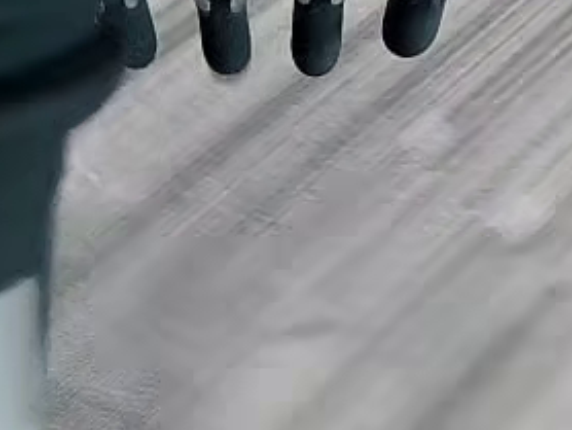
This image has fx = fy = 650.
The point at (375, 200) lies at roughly 54cm from the camera.
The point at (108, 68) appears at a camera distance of 8cm.
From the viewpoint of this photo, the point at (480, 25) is 61cm away.
